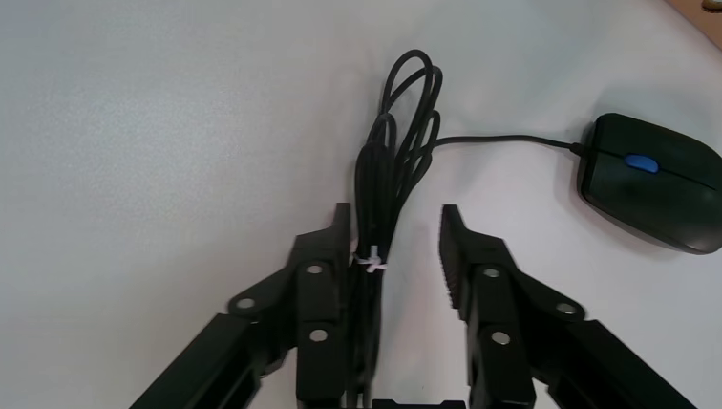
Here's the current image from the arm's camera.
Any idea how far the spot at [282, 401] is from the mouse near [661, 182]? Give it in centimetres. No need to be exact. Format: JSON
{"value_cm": 22}

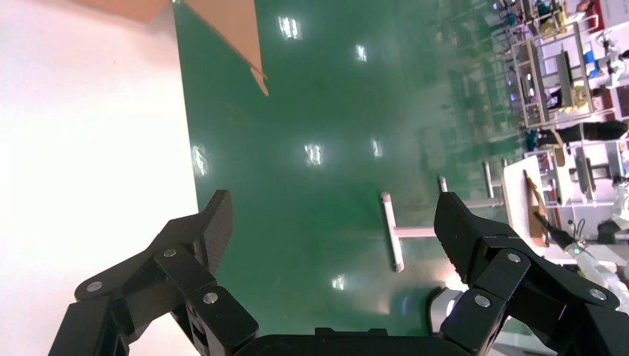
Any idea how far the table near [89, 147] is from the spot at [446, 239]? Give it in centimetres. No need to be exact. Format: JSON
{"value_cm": 28}

